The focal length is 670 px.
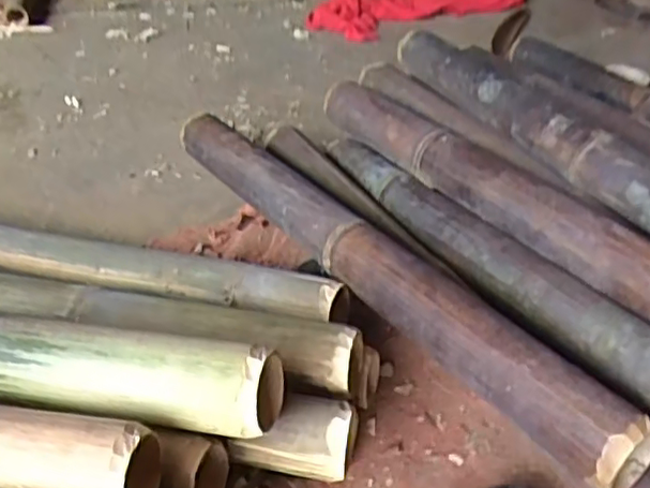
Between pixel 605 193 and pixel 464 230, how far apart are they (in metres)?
0.130

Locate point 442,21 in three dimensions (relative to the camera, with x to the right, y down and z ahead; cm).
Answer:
(22.5, -42.3, 127.8)

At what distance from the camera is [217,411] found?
412mm

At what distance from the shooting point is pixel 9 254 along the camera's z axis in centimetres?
69.8

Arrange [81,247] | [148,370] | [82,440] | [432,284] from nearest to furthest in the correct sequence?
[82,440] < [148,370] < [432,284] < [81,247]

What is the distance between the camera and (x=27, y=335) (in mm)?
449

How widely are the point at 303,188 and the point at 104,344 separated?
11.88 inches

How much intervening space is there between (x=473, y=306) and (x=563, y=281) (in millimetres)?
90

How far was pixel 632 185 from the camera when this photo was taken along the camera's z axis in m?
0.566

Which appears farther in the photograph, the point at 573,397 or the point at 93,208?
the point at 93,208

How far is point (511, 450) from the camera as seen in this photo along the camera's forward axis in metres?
0.548

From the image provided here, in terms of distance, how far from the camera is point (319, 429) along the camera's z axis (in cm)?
45.1

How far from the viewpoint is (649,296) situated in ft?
1.660

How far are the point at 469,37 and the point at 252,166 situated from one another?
0.774 m

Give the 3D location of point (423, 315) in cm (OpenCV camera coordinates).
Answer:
(7.8, 5.7, 52.9)

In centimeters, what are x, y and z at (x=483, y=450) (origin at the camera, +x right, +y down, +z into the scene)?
(12.9, 16.9, 54.1)

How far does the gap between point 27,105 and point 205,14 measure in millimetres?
502

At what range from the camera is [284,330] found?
51.9 cm

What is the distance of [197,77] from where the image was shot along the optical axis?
1.165 metres

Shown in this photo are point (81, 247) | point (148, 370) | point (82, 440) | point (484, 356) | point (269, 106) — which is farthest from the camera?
point (269, 106)

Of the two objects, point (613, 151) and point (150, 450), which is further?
point (613, 151)

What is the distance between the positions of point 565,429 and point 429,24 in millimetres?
984

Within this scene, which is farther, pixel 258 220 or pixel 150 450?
pixel 258 220
